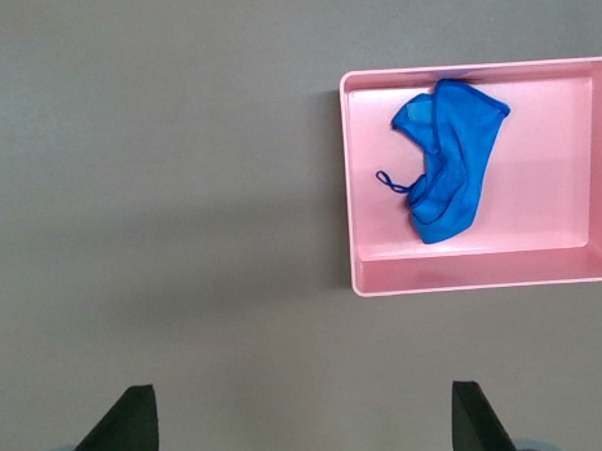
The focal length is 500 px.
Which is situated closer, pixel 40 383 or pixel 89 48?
pixel 89 48

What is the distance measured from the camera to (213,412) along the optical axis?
2.319 ft

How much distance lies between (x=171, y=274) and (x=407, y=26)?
43.0cm

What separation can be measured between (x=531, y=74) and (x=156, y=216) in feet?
1.61

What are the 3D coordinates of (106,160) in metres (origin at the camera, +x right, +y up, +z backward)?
(-0.242, 0.081, -0.640)

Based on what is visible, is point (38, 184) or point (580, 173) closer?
point (580, 173)

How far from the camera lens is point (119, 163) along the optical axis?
0.64 m

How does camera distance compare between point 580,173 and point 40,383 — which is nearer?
point 580,173

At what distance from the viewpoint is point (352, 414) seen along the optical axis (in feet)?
2.28

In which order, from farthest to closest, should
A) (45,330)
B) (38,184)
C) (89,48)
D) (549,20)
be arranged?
1. (45,330)
2. (38,184)
3. (89,48)
4. (549,20)

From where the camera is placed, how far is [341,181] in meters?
0.63

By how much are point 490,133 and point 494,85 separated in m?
0.06

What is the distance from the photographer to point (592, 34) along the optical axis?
56.6 cm

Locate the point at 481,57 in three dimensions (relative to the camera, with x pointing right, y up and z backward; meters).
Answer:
(0.218, 0.203, -0.582)

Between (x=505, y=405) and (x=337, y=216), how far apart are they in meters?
0.35

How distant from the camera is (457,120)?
1.864 feet

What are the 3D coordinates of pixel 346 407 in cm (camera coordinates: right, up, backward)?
(6.4, -25.1, -69.3)

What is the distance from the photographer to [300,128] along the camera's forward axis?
0.61m

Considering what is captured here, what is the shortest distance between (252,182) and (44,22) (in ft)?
1.02

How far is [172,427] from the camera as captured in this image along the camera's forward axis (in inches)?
28.18

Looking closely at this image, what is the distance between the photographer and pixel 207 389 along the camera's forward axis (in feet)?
2.30

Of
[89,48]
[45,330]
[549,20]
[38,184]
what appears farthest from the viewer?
[45,330]

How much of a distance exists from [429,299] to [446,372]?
4.29 inches
